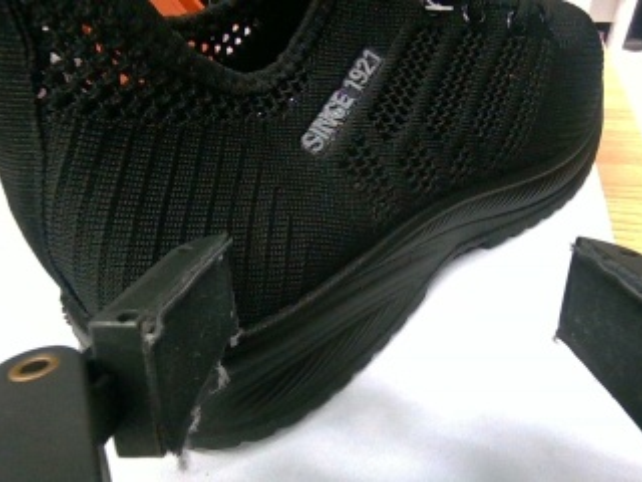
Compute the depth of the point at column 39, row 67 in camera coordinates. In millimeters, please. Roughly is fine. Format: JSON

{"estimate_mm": 97}

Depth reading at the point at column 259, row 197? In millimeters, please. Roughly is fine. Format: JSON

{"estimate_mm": 113}

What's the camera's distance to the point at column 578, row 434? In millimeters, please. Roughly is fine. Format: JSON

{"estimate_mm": 114}

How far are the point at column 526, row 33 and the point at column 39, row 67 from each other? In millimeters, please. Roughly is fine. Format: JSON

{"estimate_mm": 150}

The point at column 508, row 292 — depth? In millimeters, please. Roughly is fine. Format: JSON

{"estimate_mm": 153}

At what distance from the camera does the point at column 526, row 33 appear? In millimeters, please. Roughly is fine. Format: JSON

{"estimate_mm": 152}

